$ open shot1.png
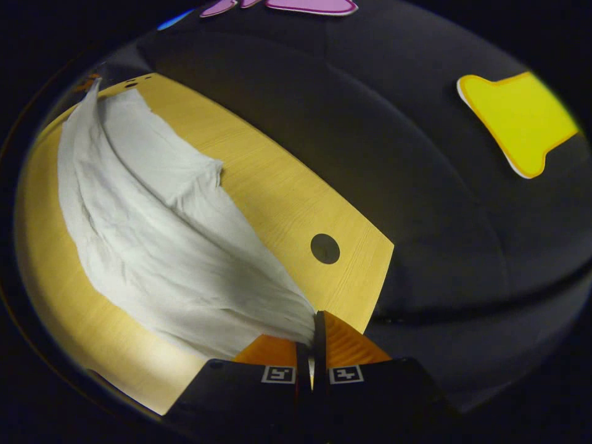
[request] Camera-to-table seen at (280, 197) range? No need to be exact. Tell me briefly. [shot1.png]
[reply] Looks like 296 millimetres.
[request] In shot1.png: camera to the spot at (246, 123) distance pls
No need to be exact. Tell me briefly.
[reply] Close to 368 millimetres.
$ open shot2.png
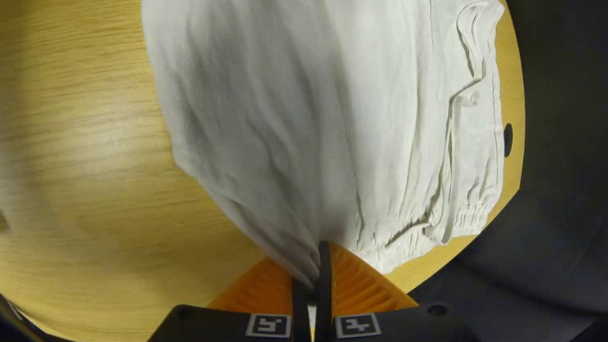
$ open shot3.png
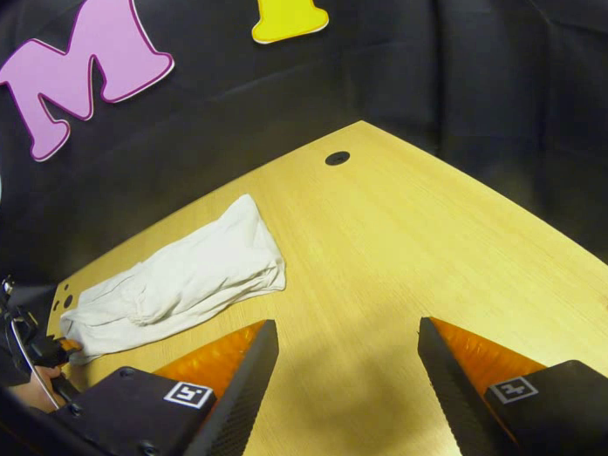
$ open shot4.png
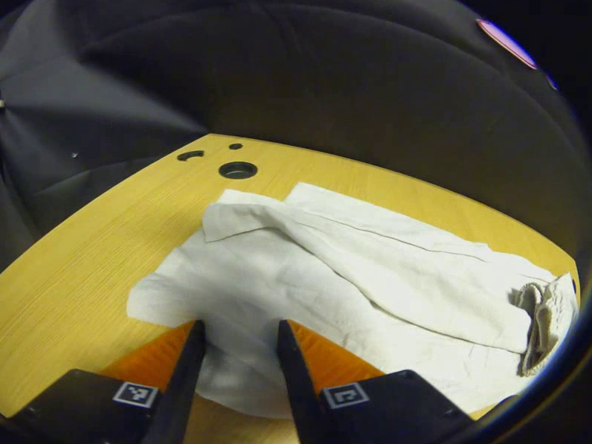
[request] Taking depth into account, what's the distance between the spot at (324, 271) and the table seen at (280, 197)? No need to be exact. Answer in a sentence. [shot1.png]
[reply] They're about 137 millimetres apart.
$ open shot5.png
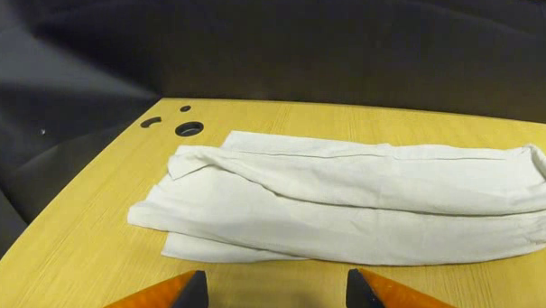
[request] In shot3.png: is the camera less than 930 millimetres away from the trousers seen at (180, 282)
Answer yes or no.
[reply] Yes
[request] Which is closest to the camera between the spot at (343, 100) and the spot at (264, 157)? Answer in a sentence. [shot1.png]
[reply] It looks like the spot at (343, 100) is nearer.
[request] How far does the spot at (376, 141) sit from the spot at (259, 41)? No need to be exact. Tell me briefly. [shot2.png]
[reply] Roughly 93 millimetres in a straight line.
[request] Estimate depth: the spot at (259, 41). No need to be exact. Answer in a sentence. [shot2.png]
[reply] Its depth is about 103 millimetres.
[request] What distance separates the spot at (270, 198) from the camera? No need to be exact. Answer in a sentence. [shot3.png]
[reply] It's roughly 569 millimetres from the lens.
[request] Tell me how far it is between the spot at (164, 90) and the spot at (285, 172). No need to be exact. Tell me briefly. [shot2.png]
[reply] 71 millimetres
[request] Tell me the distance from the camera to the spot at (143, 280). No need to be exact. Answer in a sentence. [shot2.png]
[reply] The depth is 111 millimetres.
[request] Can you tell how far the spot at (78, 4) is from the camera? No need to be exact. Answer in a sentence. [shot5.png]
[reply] I'd estimate 403 millimetres.
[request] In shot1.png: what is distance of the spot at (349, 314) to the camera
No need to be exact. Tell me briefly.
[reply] Depth: 231 millimetres.
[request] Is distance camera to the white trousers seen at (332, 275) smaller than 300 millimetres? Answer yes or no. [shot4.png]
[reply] Yes
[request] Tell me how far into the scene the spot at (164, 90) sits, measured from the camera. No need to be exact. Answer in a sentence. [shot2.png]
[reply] Its depth is about 94 millimetres.
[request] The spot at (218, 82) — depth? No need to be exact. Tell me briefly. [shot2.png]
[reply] 102 millimetres.
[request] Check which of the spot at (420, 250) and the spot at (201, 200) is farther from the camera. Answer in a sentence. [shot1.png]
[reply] The farther one is the spot at (420, 250).
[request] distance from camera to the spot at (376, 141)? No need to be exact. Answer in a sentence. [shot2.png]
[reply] I'd say 152 millimetres.
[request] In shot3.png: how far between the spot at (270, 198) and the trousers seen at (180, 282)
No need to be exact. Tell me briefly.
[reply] Somewhere around 263 millimetres.
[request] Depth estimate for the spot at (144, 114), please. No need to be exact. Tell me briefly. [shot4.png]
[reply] Roughly 342 millimetres from the viewpoint.
